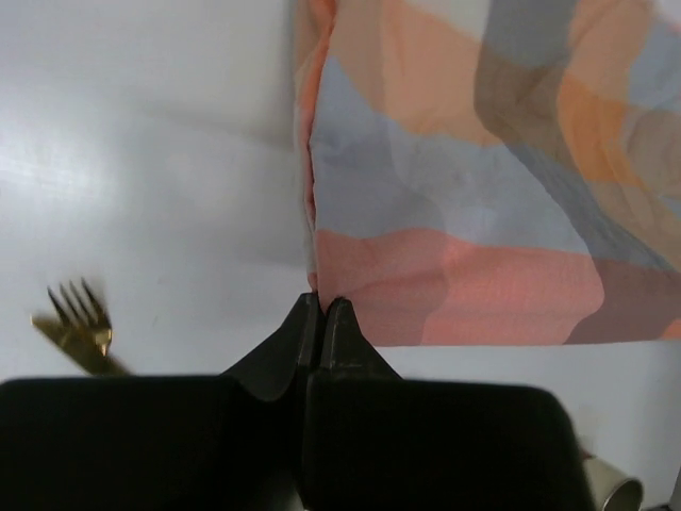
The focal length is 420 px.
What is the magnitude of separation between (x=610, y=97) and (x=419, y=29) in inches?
8.63

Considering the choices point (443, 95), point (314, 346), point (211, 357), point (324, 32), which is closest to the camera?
point (314, 346)

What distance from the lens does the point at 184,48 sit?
10.15 inches

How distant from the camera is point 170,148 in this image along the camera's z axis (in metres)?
0.266

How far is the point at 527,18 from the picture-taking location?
342mm

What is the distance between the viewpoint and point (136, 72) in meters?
0.250

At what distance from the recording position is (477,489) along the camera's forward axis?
3.0 centimetres

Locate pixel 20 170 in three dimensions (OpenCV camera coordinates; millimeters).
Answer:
(-182, -50, 235)

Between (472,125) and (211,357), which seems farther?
(472,125)

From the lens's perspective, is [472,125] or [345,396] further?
[472,125]

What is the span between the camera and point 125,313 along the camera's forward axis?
0.274 m

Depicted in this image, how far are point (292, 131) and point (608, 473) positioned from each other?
1.648 ft

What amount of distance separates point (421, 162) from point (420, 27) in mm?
98

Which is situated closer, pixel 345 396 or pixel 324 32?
pixel 345 396

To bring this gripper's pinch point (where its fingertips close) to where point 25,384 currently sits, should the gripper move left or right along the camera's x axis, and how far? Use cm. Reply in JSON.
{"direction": "left", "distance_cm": 2.0}

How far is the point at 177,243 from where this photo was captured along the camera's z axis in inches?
10.99

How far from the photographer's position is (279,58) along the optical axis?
28.3cm

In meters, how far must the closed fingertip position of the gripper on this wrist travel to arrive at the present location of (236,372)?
0.067

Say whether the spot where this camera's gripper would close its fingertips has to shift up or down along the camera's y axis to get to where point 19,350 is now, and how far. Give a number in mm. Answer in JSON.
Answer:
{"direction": "down", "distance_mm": 39}

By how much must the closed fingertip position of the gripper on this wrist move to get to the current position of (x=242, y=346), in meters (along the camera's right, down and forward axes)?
(-0.068, 0.048, 0.163)

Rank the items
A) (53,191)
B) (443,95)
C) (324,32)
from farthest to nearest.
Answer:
(443,95) → (324,32) → (53,191)

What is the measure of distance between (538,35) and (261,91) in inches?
9.62

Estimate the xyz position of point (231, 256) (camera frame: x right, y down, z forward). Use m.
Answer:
(-0.077, -0.002, 0.296)

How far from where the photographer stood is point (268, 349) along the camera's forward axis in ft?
0.315

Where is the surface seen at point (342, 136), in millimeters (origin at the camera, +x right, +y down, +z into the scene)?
(1, -85, 289)

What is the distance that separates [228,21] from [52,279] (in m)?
0.195

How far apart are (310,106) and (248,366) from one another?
22.7cm
